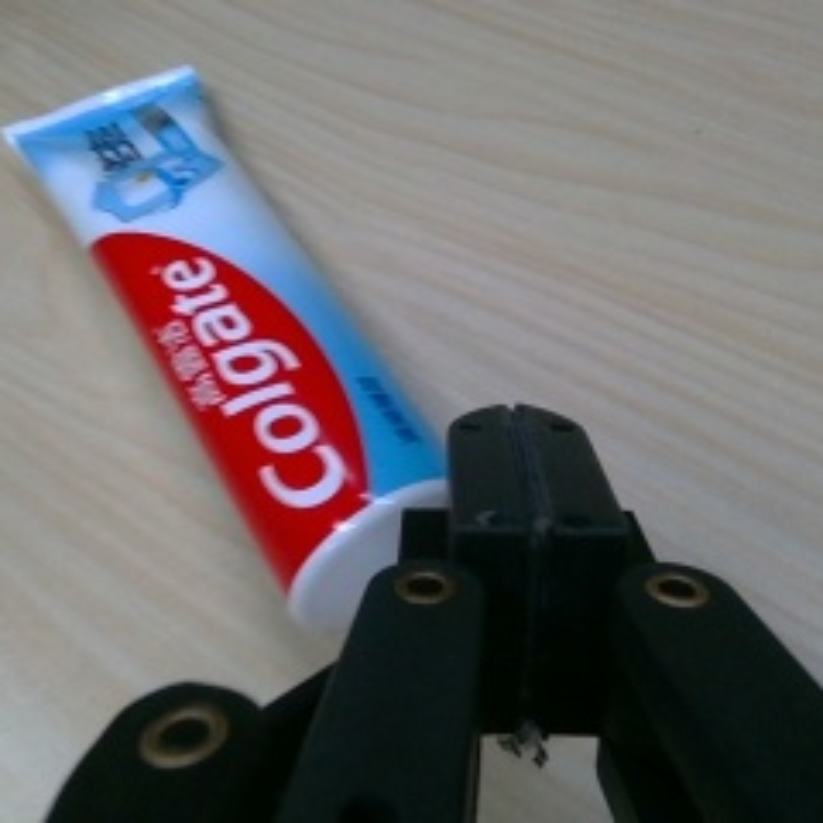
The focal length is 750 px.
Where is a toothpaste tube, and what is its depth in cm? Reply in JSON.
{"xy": [310, 430], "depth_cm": 12.5}
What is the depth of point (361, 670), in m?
0.060
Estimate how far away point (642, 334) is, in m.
0.176
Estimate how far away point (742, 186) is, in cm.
20.0
